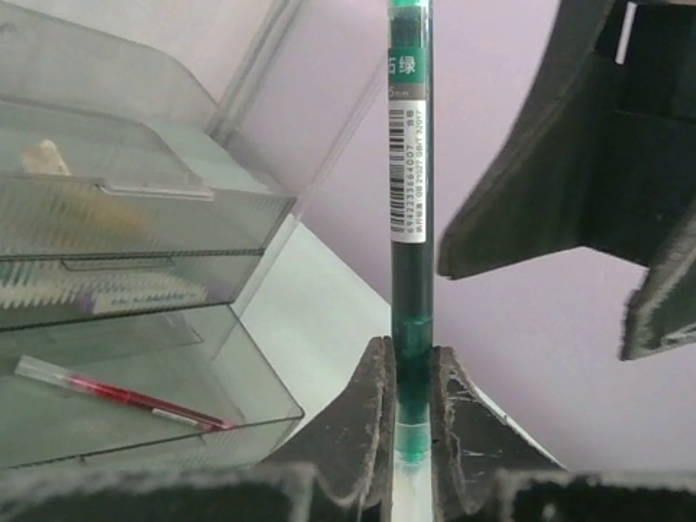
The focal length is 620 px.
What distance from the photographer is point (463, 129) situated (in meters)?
0.745

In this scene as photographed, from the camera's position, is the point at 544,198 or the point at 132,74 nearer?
the point at 544,198

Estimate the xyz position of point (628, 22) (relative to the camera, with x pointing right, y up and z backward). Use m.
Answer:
(0.096, 0.082, -0.205)

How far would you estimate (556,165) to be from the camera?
0.625 feet

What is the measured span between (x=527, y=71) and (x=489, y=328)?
1.001ft

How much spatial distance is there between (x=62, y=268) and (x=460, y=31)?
0.557 m

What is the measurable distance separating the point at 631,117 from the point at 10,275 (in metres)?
0.298

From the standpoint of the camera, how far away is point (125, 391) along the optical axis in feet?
1.378

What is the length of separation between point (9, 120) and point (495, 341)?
1.751ft

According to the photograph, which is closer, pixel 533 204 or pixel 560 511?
pixel 560 511

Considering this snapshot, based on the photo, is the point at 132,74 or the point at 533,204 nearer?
the point at 533,204

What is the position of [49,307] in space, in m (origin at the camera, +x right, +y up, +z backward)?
(-0.164, -0.026, -0.367)

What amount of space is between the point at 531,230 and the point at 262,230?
0.915ft

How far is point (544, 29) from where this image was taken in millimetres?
688

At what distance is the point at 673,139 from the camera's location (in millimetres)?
189

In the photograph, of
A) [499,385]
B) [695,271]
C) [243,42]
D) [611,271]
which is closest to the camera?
[695,271]

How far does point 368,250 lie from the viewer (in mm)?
821

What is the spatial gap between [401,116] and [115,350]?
0.396 m

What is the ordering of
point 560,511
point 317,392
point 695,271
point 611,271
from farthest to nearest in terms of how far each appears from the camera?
point 611,271, point 317,392, point 695,271, point 560,511

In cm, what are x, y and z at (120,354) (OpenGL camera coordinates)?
(-16.0, -6.8, -46.5)

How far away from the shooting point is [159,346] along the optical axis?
1.610ft

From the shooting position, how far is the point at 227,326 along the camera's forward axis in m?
0.495

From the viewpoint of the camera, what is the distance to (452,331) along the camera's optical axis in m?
0.768
